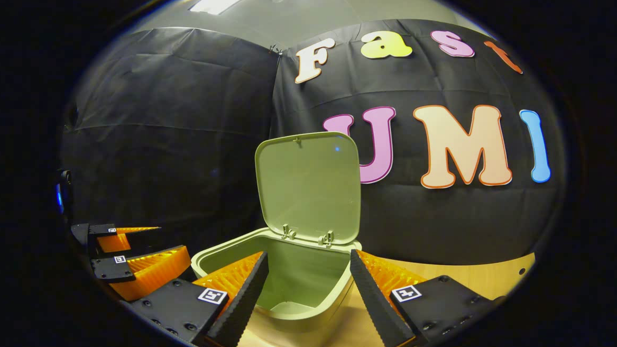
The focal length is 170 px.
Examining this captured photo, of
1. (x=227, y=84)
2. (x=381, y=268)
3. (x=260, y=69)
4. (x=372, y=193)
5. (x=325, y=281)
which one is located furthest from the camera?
(x=260, y=69)

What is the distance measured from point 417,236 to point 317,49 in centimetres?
120.1

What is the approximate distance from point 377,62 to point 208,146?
89.4 centimetres

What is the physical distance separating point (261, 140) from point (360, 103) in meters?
0.586

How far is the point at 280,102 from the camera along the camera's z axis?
3.078ft

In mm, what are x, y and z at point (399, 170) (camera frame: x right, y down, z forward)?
(328, -13, 543)

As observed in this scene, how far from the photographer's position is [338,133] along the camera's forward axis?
0.251m

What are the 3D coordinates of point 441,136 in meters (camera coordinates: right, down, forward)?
(0.457, -0.147, 0.436)

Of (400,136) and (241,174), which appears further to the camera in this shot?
(241,174)

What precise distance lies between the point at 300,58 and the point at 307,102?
406 mm

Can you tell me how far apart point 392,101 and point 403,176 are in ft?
1.094

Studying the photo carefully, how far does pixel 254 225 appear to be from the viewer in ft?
2.933

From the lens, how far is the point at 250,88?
828 mm

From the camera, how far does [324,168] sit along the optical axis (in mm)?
273

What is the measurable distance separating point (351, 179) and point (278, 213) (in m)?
0.169

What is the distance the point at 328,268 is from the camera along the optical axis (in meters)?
0.288

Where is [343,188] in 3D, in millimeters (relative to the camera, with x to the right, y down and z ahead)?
(56, 26, 267)

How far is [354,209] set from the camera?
265 mm

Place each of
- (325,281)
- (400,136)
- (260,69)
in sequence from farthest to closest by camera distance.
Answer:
(260,69) > (400,136) > (325,281)

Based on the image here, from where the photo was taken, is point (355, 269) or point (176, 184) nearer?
point (355, 269)

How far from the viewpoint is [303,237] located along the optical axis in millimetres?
314

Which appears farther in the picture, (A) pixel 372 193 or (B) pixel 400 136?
(A) pixel 372 193

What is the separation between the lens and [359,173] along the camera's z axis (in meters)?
0.254
